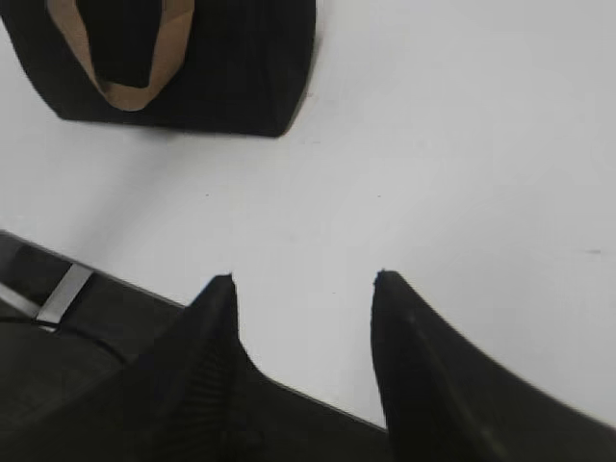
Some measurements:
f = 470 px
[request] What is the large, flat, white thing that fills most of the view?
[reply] A tabletop
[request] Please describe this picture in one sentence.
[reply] A dark object with a tan strap sits on a plain white surface above a dark floor, with two black gripper fingers reaching in from the bottom edge.
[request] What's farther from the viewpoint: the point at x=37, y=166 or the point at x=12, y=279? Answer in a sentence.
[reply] My answer is the point at x=12, y=279.
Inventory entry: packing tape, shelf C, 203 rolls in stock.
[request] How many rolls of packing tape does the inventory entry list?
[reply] The entry lists 203 rolls of packing tape.
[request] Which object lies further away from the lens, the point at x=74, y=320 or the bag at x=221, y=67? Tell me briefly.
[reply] Probably the point at x=74, y=320.
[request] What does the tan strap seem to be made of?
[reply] Fabric webbing or leather
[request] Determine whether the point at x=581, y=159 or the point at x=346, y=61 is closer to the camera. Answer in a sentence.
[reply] The point at x=581, y=159 is in front.
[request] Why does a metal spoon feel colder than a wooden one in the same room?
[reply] Metal conducts heat away from your hand faster than wood does.
